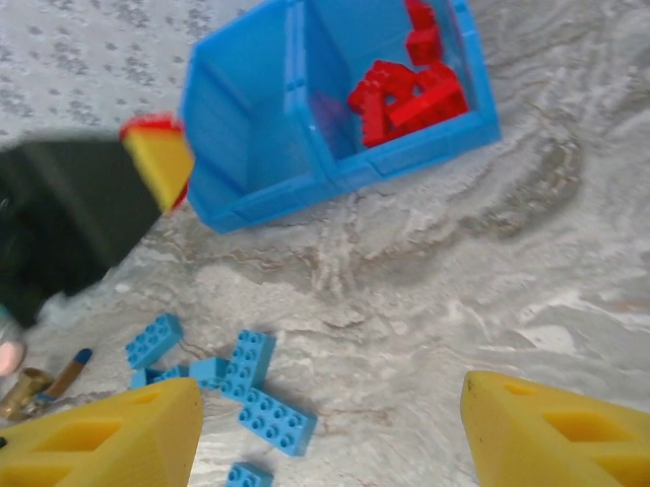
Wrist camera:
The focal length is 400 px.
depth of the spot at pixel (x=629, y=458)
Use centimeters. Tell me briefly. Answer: The spot at pixel (x=629, y=458) has a depth from the camera of 5.7 cm.
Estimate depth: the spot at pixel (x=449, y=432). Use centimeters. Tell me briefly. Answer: From the lens, the spot at pixel (x=449, y=432) is about 28.2 cm away.
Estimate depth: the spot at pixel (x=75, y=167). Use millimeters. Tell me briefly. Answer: Measured from the camera, the spot at pixel (x=75, y=167) is 155 mm away.
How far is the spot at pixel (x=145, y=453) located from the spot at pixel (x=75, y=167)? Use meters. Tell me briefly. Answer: Going straight from the spot at pixel (x=145, y=453) to the spot at pixel (x=75, y=167) covers 0.129 m.
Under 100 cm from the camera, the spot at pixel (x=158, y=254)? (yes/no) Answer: Yes
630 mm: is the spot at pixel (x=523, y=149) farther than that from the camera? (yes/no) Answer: No
